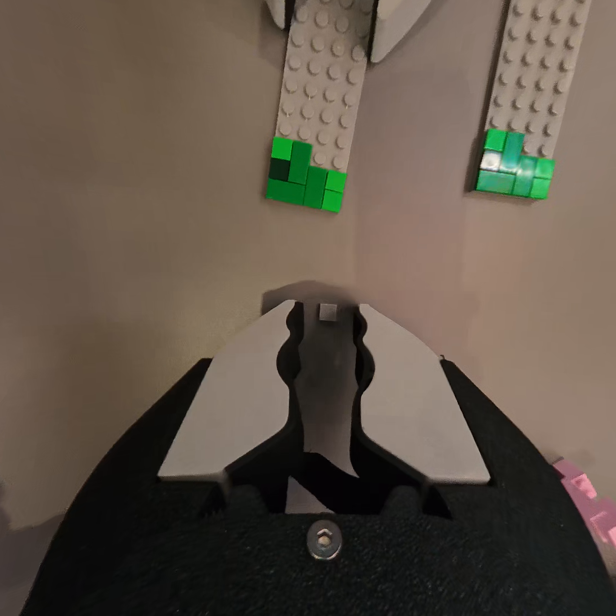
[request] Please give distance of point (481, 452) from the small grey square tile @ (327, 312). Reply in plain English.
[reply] Approximately 9.3cm.
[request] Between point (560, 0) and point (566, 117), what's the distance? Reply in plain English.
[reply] That's roughly 4.3cm.
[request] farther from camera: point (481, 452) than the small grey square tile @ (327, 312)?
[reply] No
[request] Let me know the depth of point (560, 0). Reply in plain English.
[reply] Approximately 12.5cm.
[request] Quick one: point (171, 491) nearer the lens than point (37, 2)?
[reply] Yes
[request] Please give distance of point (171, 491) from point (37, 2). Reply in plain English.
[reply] Close to 18.6cm.
